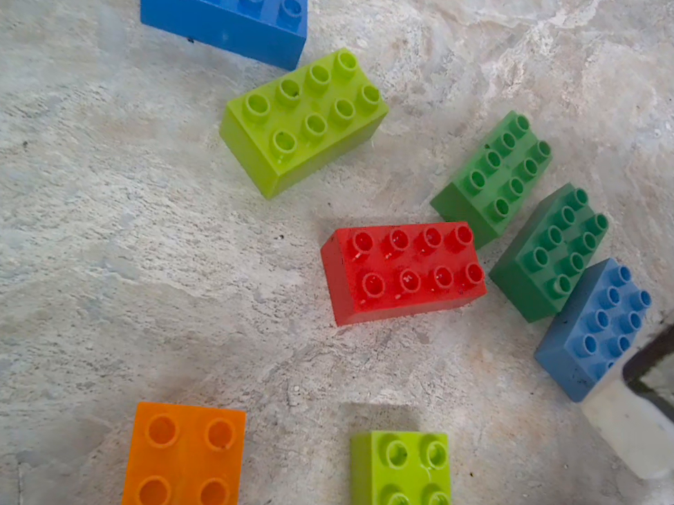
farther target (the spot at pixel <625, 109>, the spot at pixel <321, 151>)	spot at pixel <625, 109>
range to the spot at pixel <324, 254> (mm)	185
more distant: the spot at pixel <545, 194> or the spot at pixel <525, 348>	spot at pixel <545, 194>
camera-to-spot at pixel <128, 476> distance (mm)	121
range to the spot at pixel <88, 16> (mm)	190
